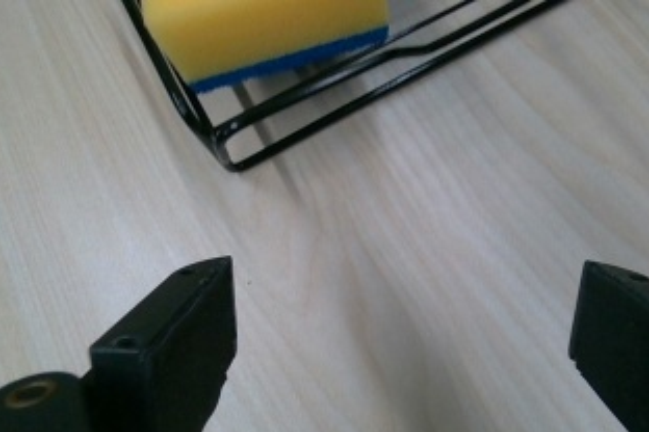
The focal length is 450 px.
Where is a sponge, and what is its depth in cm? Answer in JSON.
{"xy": [229, 40], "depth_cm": 13.1}
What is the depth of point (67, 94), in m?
0.201
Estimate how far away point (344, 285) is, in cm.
17.1
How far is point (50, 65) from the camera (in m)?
0.206
